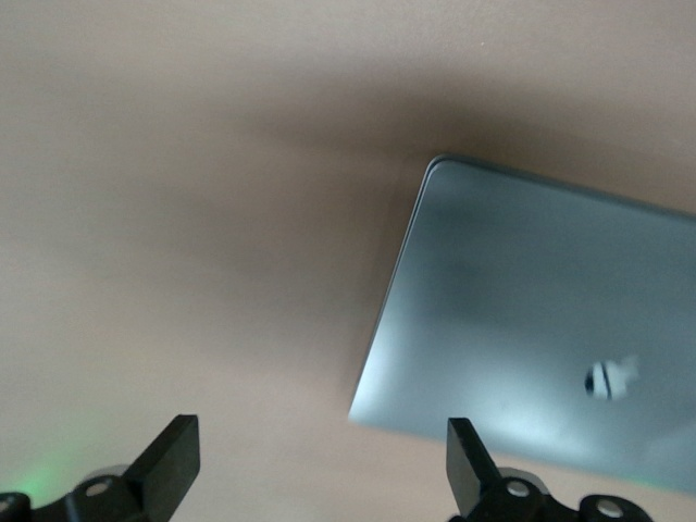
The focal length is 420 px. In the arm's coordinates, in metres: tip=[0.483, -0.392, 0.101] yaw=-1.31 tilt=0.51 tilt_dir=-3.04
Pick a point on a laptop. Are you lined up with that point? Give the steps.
Laptop: pixel (537, 318)
Spot straight below the gripper: (348, 270)
Error right in the picture: about 0.116 m
Error up in the picture: about -0.028 m
Picture right, in the arm's axes = (cos(yaw), sin(yaw)) = (cos(-1.31), sin(-1.31)) = (0.258, -0.966)
Picture up, in the arm's axes = (-sin(yaw), cos(yaw)) = (0.966, 0.258)
Move = error right * picture right + error up * picture up = 0.116 * (0.258, -0.966) + (-0.028) * (0.966, 0.258) = (0.003, -0.119) m
Target = tip + move = (0.483, -0.392) + (0.003, -0.119) = (0.486, -0.511) m
Length of the move = sqrt(0.003^2 + (-0.119)^2) = 0.119 m
Lined up (within 0.02 m)? 0.119 >= 0.02, so no
